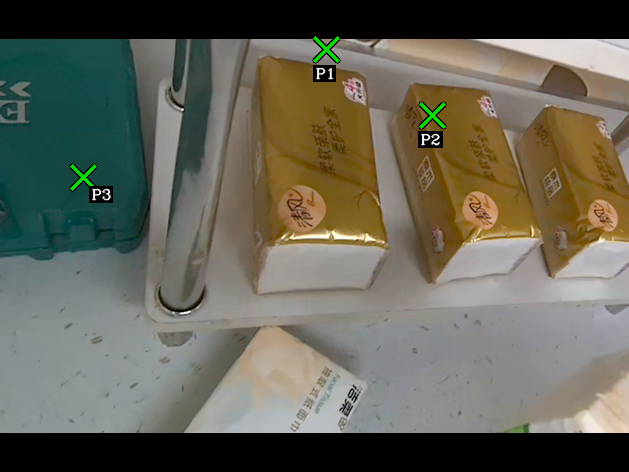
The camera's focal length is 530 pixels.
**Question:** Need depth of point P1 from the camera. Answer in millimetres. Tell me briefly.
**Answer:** Point P1 sits about 655 mm away.

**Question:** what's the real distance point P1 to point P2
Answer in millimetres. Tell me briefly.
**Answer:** They're about 249 mm apart.

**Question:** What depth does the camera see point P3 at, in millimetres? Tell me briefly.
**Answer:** 438 mm.

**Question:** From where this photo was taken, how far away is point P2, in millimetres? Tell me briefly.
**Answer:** Point P2 sits about 448 mm away.

